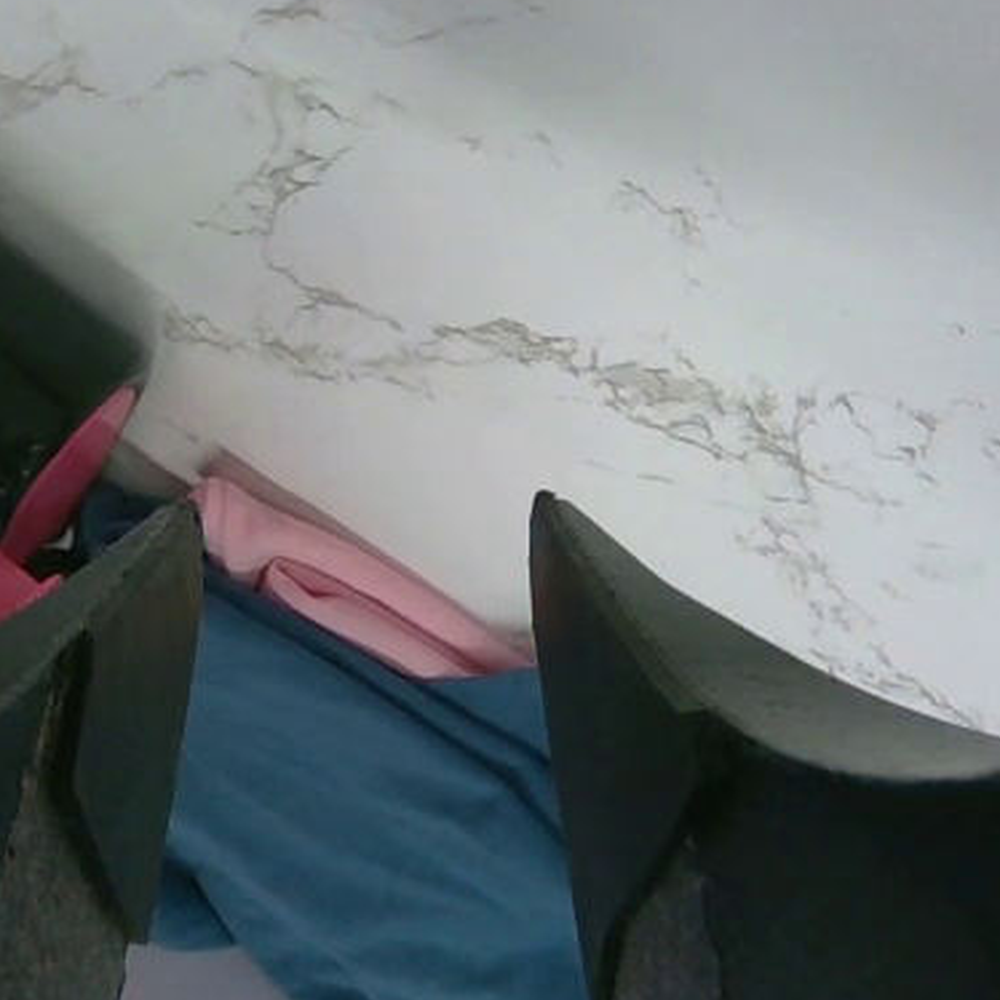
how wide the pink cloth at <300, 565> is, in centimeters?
Something like 2.4 centimeters.

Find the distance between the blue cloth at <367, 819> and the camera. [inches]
About 13.0 inches from the camera.

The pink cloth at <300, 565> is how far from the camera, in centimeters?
It's roughly 30.7 centimeters from the lens.

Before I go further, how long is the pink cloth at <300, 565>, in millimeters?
98 millimeters.

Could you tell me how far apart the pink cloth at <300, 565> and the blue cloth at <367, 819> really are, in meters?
Roughly 0.090 meters in a straight line.

